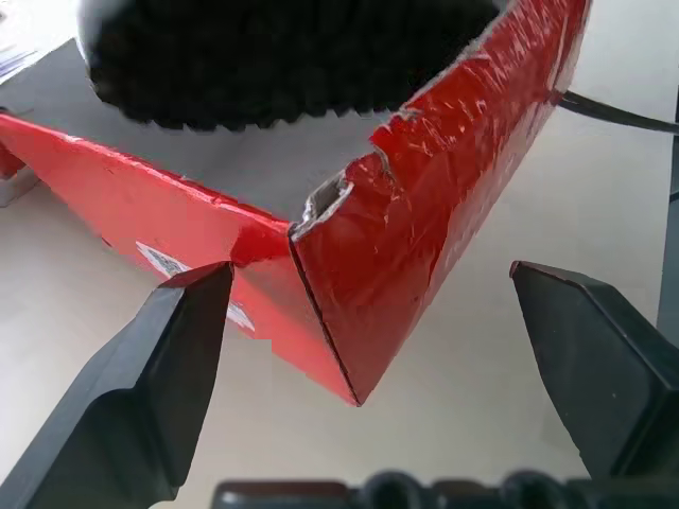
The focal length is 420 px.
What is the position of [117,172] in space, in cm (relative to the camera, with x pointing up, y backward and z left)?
(2.1, -10.4, 5.6)

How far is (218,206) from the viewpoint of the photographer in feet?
0.266

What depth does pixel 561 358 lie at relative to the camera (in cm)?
8.2

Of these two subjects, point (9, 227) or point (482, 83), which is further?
point (9, 227)

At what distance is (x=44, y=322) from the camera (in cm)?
21.7

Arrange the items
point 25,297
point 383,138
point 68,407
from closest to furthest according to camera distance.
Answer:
point 68,407, point 383,138, point 25,297

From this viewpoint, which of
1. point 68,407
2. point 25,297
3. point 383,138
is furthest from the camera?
point 25,297

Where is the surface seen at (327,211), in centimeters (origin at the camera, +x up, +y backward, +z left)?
(0.8, -7.3, 0.2)

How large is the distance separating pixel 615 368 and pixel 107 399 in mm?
79

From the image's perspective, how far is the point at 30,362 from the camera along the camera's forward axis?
20.6cm

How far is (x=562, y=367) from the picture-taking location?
3.22 inches

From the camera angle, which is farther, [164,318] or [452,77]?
[452,77]

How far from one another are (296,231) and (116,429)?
0.040 metres

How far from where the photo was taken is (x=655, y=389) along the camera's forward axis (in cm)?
6.0

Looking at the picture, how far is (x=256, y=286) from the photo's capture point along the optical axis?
0.100m

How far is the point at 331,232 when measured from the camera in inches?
2.90

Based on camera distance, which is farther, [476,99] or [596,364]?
[476,99]

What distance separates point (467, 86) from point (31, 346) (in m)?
0.235

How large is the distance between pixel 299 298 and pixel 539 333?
5.3 cm

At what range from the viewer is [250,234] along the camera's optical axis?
7.9 centimetres

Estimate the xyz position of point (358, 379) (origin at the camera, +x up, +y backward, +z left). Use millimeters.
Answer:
(-34, -114, -5)

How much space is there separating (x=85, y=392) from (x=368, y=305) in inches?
2.11

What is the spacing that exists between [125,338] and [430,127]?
70mm
